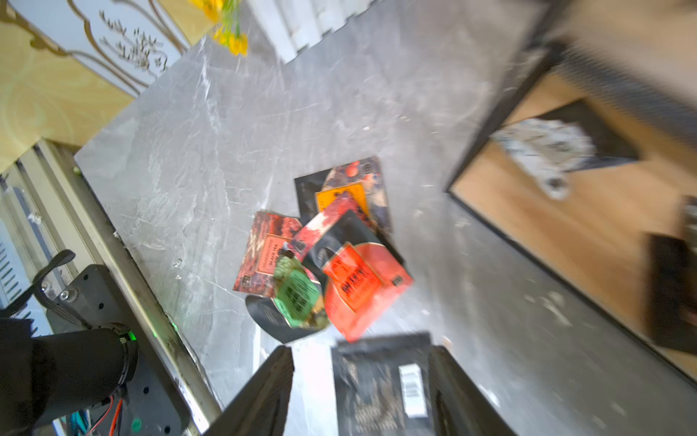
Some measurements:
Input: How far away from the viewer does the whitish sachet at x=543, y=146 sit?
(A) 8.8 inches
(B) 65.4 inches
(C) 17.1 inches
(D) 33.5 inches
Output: (A) 8.8 inches
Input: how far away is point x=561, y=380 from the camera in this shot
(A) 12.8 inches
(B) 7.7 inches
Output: (B) 7.7 inches
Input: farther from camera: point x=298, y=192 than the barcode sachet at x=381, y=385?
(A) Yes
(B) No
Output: (A) Yes
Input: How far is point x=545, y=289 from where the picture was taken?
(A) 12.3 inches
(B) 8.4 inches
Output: (B) 8.4 inches
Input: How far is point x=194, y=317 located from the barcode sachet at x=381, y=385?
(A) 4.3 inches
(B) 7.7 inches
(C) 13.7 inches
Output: (B) 7.7 inches
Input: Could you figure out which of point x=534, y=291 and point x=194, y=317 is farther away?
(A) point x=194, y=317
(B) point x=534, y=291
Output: (A) point x=194, y=317
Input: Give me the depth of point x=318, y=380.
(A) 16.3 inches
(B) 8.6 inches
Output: (B) 8.6 inches
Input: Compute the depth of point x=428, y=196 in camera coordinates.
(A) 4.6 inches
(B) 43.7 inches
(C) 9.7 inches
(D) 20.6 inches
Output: (C) 9.7 inches
